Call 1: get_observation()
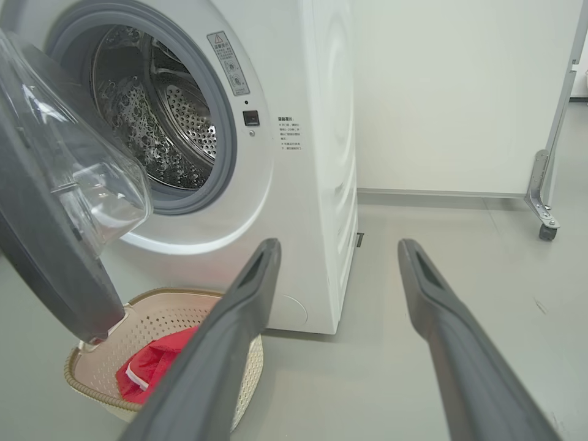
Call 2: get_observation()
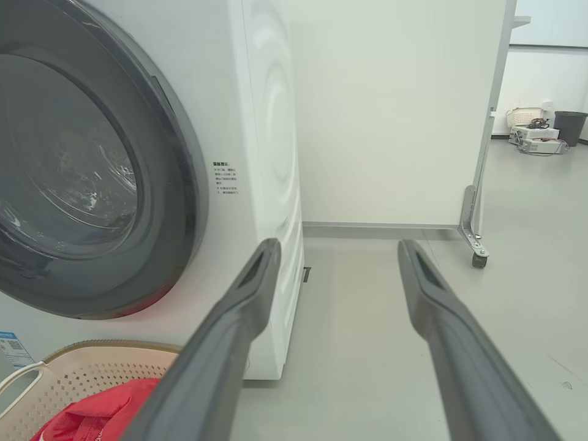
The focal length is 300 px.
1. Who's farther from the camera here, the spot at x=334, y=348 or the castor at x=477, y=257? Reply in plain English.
the castor at x=477, y=257
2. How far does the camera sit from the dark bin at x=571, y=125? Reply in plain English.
I'd estimate 285.5 cm.
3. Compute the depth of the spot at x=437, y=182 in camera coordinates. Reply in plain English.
It's about 101.3 cm away.
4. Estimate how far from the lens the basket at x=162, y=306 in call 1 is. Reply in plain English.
Estimated at 62.4 cm.
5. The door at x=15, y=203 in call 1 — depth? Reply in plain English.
24.3 cm from the camera.
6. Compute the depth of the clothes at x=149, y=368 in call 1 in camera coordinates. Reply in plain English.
Roughly 52.0 cm from the viewpoint.
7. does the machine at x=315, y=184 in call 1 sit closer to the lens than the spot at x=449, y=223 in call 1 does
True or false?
true
